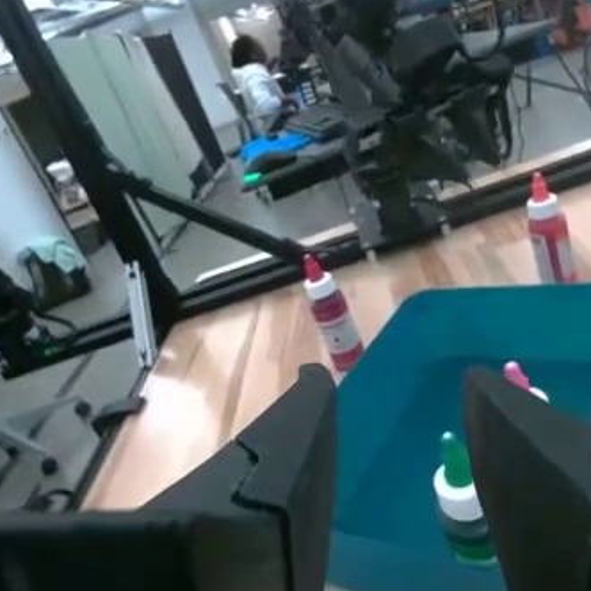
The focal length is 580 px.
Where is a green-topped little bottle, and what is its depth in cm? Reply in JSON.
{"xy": [460, 508], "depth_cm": 26.2}
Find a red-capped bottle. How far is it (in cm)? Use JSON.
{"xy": [330, 305], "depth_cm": 54.5}
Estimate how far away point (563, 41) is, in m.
4.162
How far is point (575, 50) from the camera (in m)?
4.167
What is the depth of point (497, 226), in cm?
75.9
